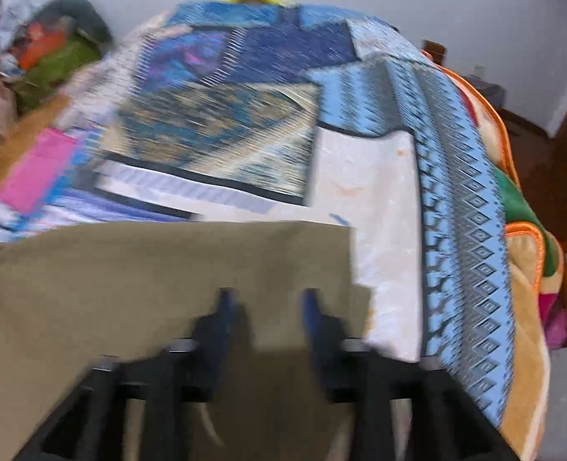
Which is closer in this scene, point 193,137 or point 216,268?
point 216,268

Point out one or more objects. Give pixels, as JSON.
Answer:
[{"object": "orange blanket", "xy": [525, 291]}]

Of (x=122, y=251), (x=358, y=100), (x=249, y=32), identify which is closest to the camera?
(x=122, y=251)

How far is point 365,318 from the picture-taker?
0.155 m

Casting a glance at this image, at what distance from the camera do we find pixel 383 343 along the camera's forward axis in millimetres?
149

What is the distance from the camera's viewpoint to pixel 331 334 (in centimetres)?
8.9

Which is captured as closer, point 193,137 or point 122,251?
point 122,251

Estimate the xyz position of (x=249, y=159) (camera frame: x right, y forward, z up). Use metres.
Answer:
(-0.028, 0.210, 0.059)

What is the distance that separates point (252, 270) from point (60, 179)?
0.880 ft

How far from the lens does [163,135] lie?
19.9 cm

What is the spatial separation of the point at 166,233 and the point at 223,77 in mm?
298

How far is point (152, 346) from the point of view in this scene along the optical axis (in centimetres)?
11.7

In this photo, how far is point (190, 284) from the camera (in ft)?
0.457

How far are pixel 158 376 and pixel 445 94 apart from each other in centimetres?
35.0

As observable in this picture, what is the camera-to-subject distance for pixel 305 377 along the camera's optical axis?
11.8 centimetres

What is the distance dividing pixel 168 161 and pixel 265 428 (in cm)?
20.1

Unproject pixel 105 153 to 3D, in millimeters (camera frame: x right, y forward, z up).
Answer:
(-157, 184, 70)

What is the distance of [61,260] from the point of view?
12.2 centimetres
